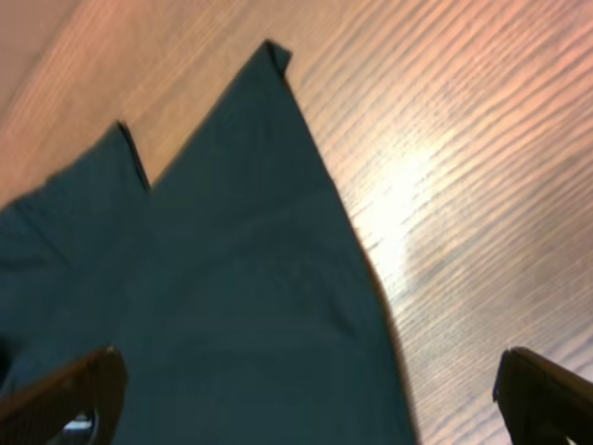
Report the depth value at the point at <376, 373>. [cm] Approximately 32 centimetres.
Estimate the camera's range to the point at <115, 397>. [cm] Approximately 9 centimetres.
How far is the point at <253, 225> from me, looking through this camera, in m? Approximately 0.36 metres.
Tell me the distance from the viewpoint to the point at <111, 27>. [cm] Approximately 42 centimetres.
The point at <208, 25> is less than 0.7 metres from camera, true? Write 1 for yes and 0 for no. 1
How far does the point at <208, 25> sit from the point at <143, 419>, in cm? Approximately 39 centimetres.
